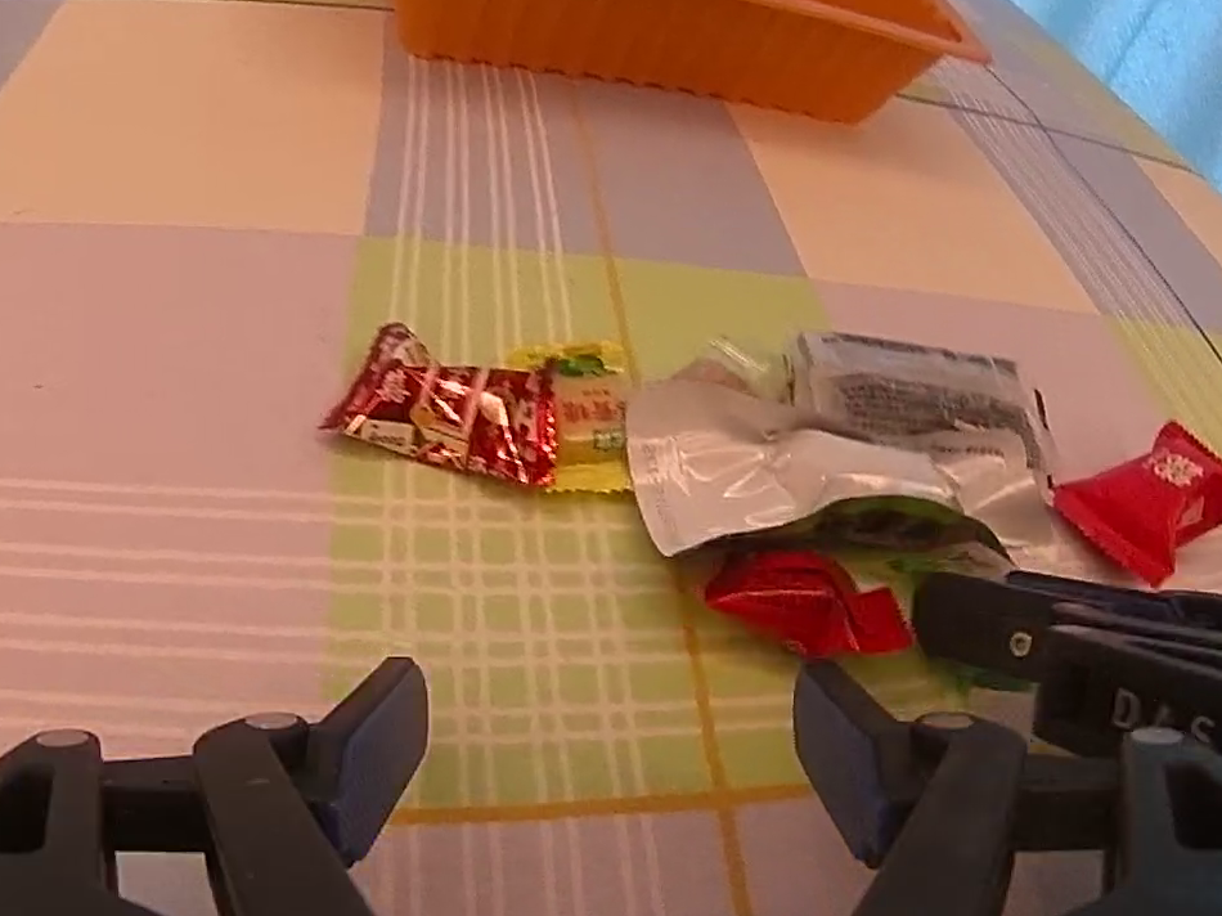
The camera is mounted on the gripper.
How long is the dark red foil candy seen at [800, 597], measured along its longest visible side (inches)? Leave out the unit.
1.7
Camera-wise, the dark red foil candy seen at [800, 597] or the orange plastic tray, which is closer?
dark red foil candy
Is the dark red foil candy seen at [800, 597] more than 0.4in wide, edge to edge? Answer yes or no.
Yes
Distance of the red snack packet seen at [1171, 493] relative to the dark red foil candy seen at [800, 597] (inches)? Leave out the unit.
5.3
